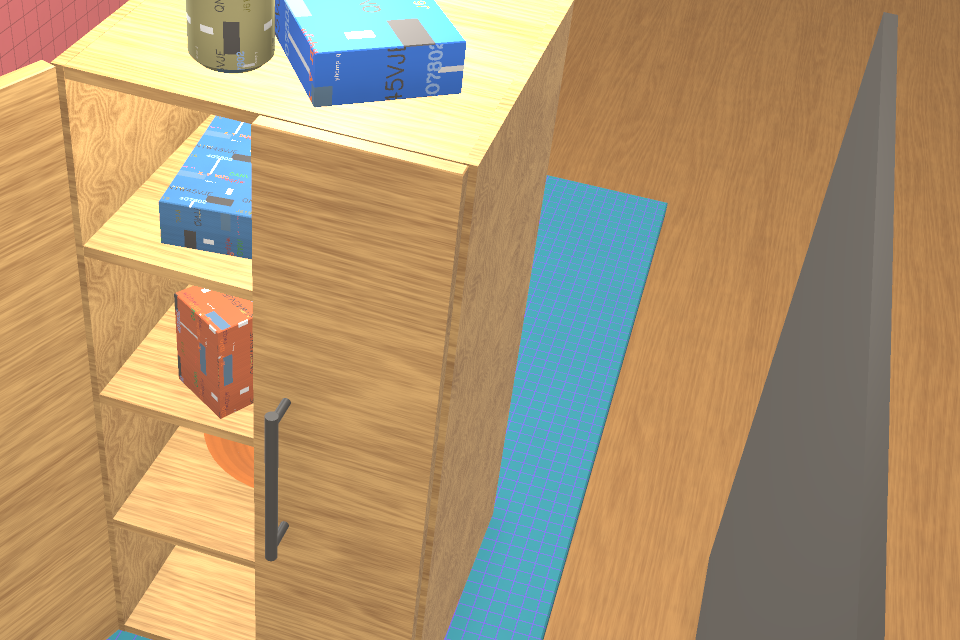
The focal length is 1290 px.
How far is pixel 63,596 from me, looking through this camera in m? Return JSON.
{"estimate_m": 1.22}
distance camera pixel 694,527
I need it in m. Return JSON.
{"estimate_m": 2.59}
depth from camera for pixel 432,618
I need it in m. Return JSON.
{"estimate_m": 1.23}
how far away is pixel 478,552 from the camera in this shot
I need it in m. Return JSON.
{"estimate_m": 1.46}
Say the depth of pixel 746,589. I need it in m. Return JSON.
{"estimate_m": 1.73}
Please verify whether the lens is less than 0.85 metres from pixel 231,629. Return JSON.
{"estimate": false}
